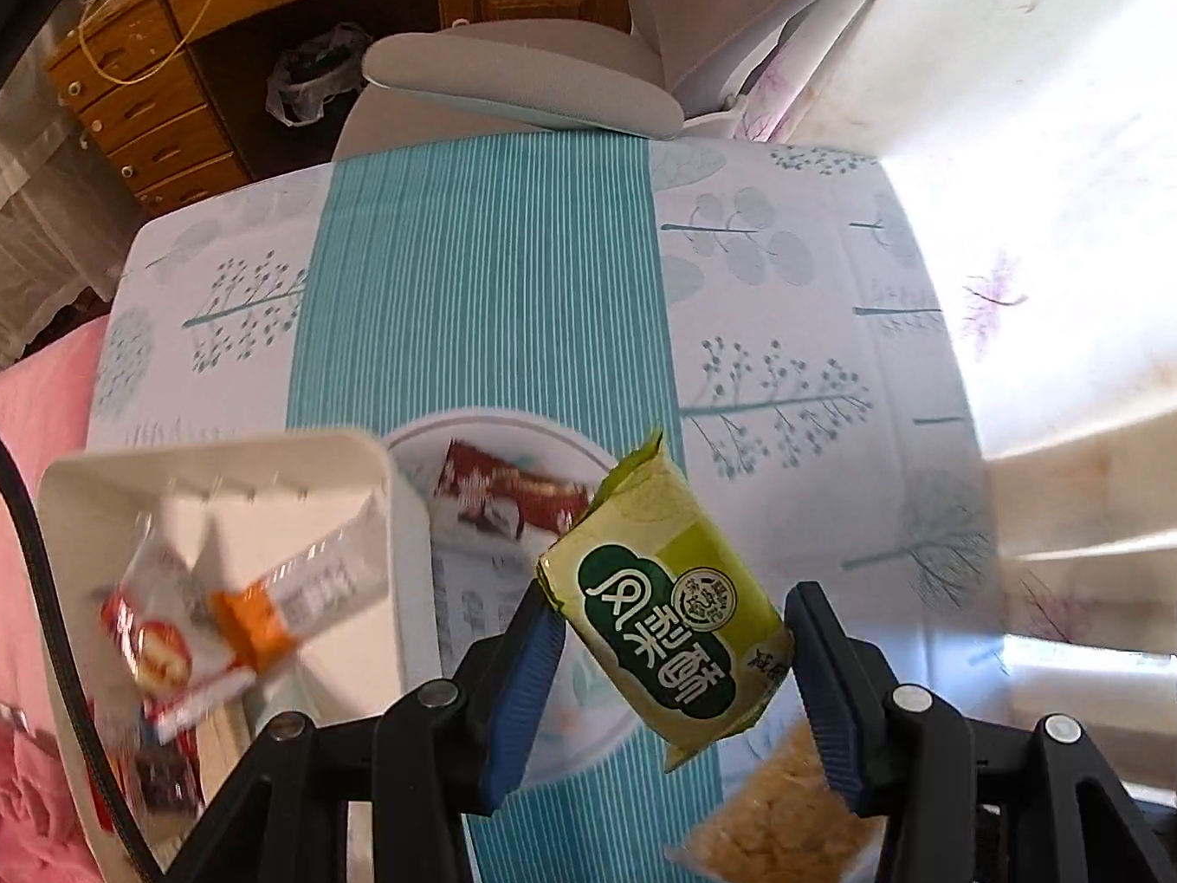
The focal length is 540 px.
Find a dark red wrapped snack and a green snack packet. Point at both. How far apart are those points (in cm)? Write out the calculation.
Dark red wrapped snack: at (507, 493), depth: about 25.9 cm
Green snack packet: at (668, 610), depth: about 10.2 cm
Difference in the image plane: about 8.2 cm
Depth difference = 25.9 - 10.2 = 15.7 cm
Straight-line distance = sqrt(difference in the image plane^2 + depth difference^2) = sqrt(8.2^2 + 15.7^2) = 17.7 cm
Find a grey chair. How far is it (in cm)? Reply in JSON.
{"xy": [516, 81], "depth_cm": 27.8}
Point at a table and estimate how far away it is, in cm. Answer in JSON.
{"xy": [499, 289], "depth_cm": 29.8}
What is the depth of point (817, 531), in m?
0.306
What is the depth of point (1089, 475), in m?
0.242
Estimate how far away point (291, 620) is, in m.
0.216
